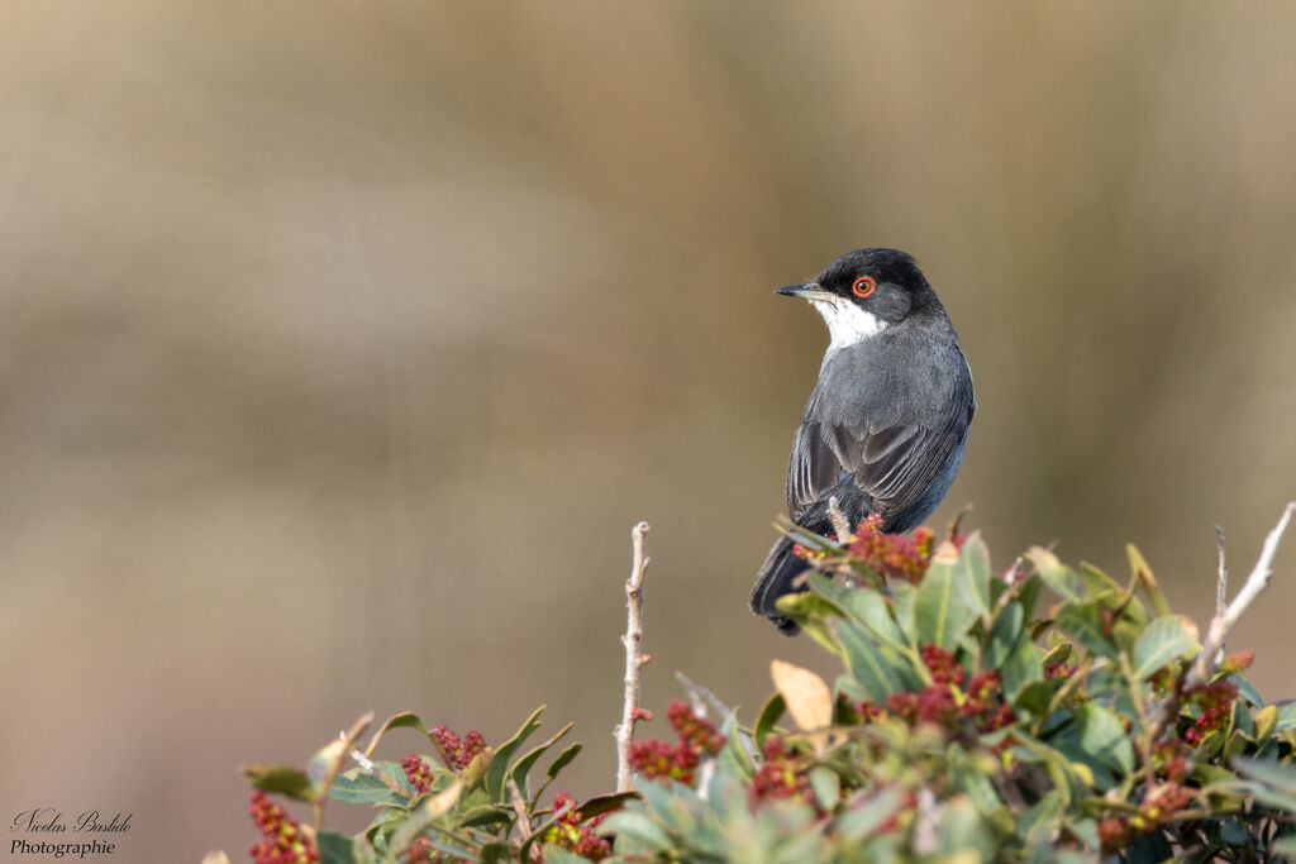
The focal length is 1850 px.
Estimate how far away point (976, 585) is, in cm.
46.8
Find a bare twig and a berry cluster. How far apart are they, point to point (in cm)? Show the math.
Bare twig: pixel (632, 654), depth: about 52.8 cm
Berry cluster: pixel (951, 697), depth: about 46.5 cm
Gap in the image plane: about 8.1 cm
Depth gap = 52.8 - 46.5 = 6.3 cm
Distance = sqrt(gap in the image plane^2 + depth gap^2) = sqrt(8.1^2 + 6.3^2) = 10.3 cm
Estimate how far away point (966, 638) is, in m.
0.472
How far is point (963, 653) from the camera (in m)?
0.473
